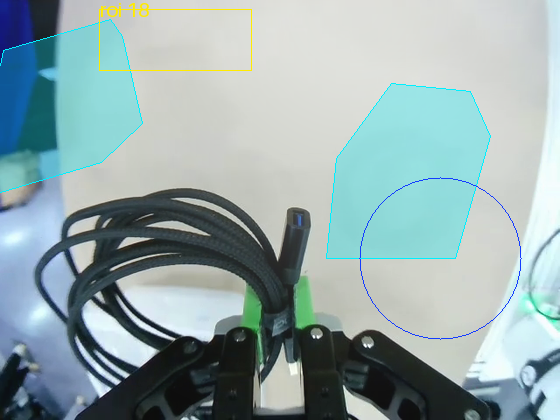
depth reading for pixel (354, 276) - 0.347 m
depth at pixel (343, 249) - 0.338 m
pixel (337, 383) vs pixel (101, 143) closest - pixel (337, 383)
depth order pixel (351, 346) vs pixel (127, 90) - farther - pixel (127, 90)
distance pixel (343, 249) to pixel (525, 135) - 0.249 m
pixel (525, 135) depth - 0.267 m
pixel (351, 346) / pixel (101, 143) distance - 0.360 m
